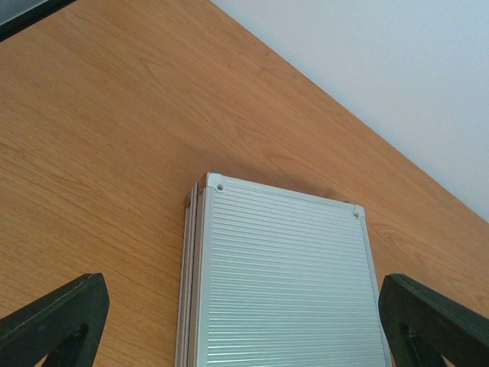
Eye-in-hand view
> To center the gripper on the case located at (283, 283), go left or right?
right
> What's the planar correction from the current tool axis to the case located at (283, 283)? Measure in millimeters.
36 right; 125 down
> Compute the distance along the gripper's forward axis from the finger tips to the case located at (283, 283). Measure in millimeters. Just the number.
139
